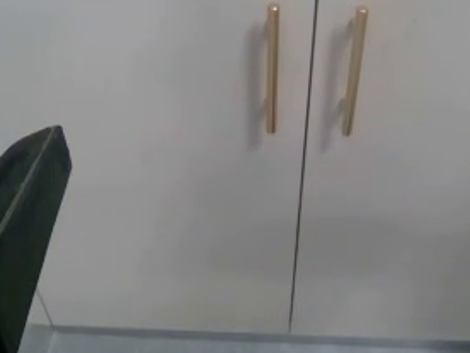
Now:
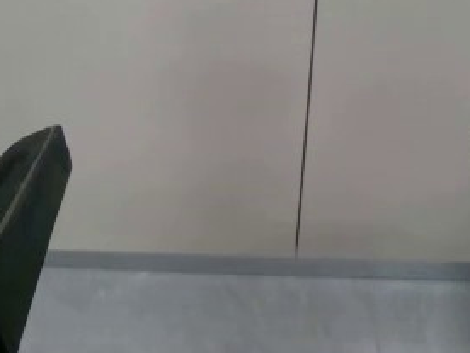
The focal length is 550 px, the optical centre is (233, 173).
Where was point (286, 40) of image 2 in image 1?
[279, 184]
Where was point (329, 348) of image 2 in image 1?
out of view
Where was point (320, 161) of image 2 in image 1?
[309, 265]
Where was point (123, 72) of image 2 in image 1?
[145, 204]
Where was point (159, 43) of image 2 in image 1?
[175, 185]
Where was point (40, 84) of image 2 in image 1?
[76, 211]
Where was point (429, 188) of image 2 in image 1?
[401, 285]
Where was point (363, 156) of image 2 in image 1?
[344, 262]
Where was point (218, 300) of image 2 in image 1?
out of view
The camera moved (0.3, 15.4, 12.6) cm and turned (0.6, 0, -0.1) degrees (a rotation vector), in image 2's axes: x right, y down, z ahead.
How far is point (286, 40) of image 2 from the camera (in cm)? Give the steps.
In image 1: (279, 184)
Lens distortion: small
Corrected for the turn = (279, 184) rotated by (-0.6, 0, 0.1) degrees = (279, 190)
Parallax in y = 190 − 40 = 150 px
Pixels from centre = 190 − 173 = 17 px
Depth = (focal length × move down − pixels from centre × move ahead) / parallax = (550 × 15.4 − 17 × 12.6) / 150 = (8470 − 214.2) / 150 = 8255.8 / 150 = 55.0 cm
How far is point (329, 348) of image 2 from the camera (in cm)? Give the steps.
In image 1: out of view, so can't triangulate
Estimated depth ≈ 78.9 cm
